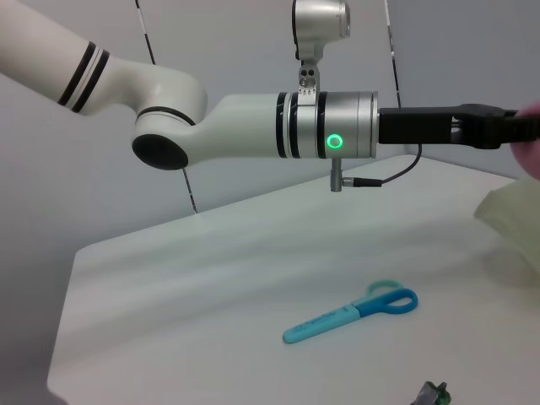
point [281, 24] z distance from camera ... 82.9 cm.
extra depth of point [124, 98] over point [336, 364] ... 6.9 cm.
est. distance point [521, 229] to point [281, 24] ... 51.8 cm.
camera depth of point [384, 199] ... 72.8 cm.
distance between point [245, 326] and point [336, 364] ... 11.0 cm.
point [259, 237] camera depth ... 68.6 cm.
